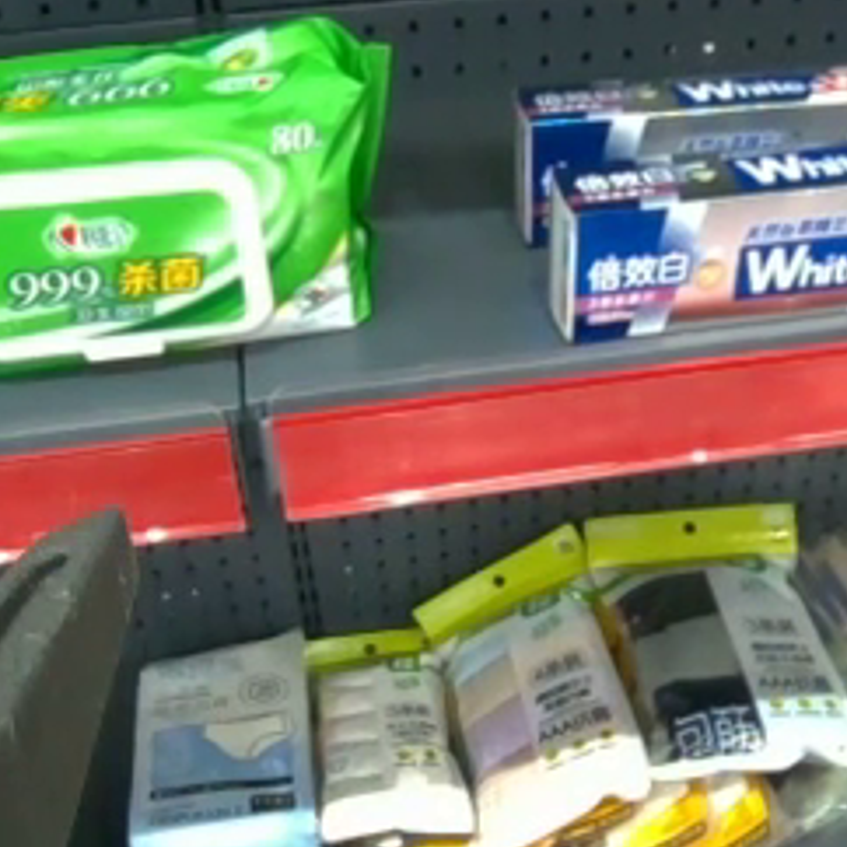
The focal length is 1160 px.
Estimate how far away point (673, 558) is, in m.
0.788
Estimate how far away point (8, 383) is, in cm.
44.0
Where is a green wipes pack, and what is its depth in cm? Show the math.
Location: (99, 201)
Opposite edges: (60, 53), (95, 359)
Span in pixels = √((95 − 60)² + (359 − 53)²) = 308 px
Actual span ≈ 10.7 cm
Depth = focal length × actual span ÷ span in pixels = 1160 × 10.7 ÷ 308 = 40.3 cm
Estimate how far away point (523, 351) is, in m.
0.433
